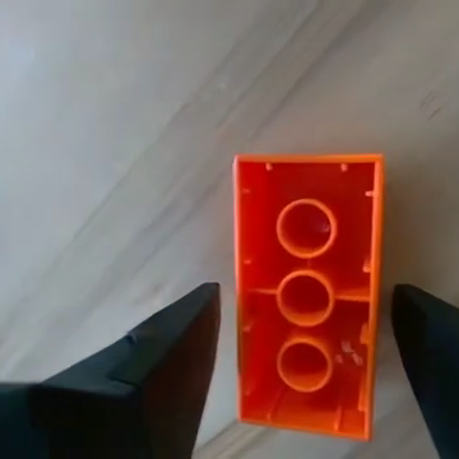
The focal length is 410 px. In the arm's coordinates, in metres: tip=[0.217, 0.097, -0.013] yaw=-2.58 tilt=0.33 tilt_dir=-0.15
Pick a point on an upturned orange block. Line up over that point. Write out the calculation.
Upturned orange block: at (307, 290)
Where the gripper would land: (315, 305)
Gap right in the image ≈ 0.001 m
Gap up in the image ≈ 0.008 m
Image right, in the arm's axes = (cos(yaw), sin(yaw)) = (cos(-2.58), sin(-2.58)) = (-0.846, -0.533)
Image up, in the arm's axes = (-sin(yaw), cos(yaw)) = (0.533, -0.846)
Move = gap right · image right + gap up · image up = 0.001 · (-0.846, -0.533) + 0.008 · (0.533, -0.846) = (0.003, -0.007) m
New position = tip + move = (0.217, 0.097) + (0.003, -0.007) = (0.220, 0.090) m
Length of the move = √(0.003² + (-0.007)²) = 0.008 m
Lined up to begin with (within 0.02 m)? 0.008 < 0.02, so yes
